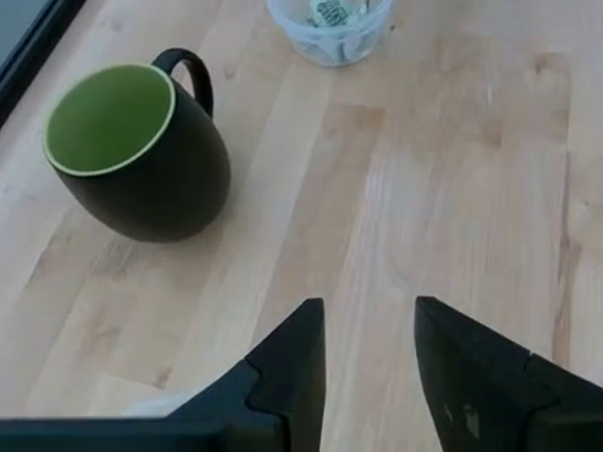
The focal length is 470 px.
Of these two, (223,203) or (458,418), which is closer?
(458,418)

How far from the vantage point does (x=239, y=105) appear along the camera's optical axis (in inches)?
15.97

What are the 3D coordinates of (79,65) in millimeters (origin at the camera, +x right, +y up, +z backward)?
(-216, 157, -465)

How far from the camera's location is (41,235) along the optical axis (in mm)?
382

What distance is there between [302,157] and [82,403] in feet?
0.764

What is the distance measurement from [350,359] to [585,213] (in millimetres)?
188

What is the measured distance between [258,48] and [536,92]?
0.244 metres

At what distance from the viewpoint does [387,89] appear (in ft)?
1.264

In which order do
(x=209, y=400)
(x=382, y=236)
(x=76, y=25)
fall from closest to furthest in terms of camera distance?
(x=209, y=400) → (x=382, y=236) → (x=76, y=25)

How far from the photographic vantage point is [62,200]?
39.4 centimetres

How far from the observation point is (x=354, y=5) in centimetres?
41.0

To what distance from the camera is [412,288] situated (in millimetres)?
307

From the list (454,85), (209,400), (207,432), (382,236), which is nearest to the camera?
(207,432)

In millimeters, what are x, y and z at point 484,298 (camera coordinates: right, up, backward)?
(119, -47, -296)

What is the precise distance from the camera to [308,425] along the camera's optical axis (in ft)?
0.250

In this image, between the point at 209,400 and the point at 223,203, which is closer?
the point at 209,400

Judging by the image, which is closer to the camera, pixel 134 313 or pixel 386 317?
pixel 386 317

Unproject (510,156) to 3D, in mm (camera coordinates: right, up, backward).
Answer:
(155, 52, -337)

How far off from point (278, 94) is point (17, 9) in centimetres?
213.8

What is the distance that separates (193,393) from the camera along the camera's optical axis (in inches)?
11.89

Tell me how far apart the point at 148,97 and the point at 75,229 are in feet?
0.465

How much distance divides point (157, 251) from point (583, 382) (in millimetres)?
327

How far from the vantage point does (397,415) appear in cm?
27.4
